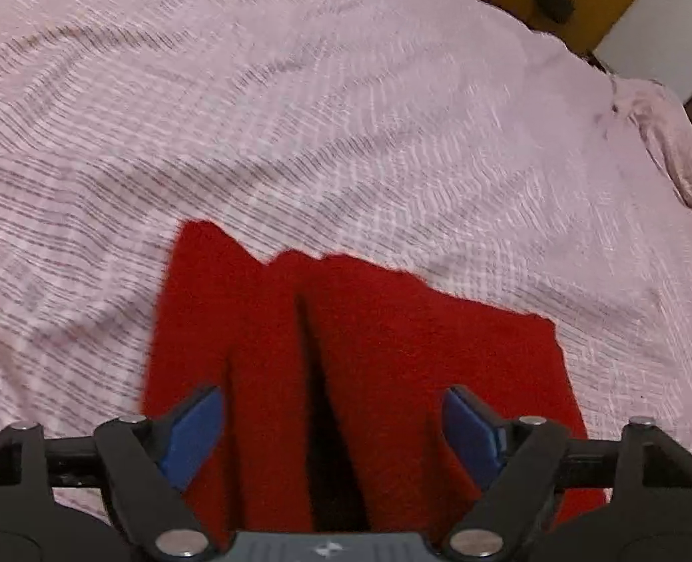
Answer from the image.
Which has the lower depth value, the surface at [179, 228] or the bed near [132, 94]? the surface at [179, 228]
Where along the depth axis is the surface at [545, 37], counting from the camera? Use inches. Round it. 47 in
How far are the surface at [100, 149] and the bed near [132, 94] from each other? Use inches. Round it. 3 in
need distance the surface at [652, 503] to the surface at [577, 23]
Use inches. Round it. 112 in
Now find how far the surface at [644, 314] is from the surface at [545, 37]. Use inches. Round it. 40 in
Work out how far the surface at [674, 58] is from the surface at [179, 228]. Use inches. Round it. 94 in
distance camera the surface at [644, 314]
Use inches. Round it. 19 in
